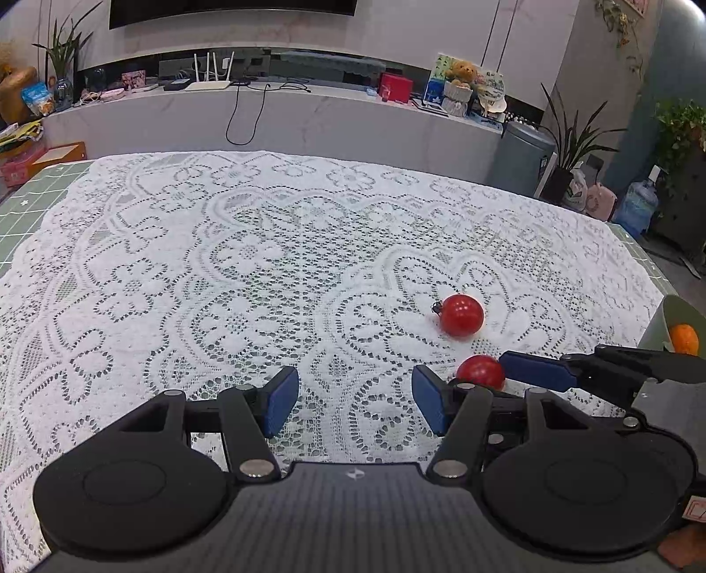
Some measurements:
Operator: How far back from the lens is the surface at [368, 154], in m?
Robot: About 1.42 m.
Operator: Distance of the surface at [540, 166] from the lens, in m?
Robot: It's about 1.24 m away.
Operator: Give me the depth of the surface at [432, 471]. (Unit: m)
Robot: The surface at [432, 471] sits about 0.06 m away.
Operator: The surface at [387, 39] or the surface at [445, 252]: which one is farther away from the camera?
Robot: My answer is the surface at [387, 39].
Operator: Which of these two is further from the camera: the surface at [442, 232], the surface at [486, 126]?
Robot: The surface at [486, 126] is more distant.
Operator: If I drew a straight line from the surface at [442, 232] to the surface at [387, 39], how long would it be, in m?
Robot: 1.46 m
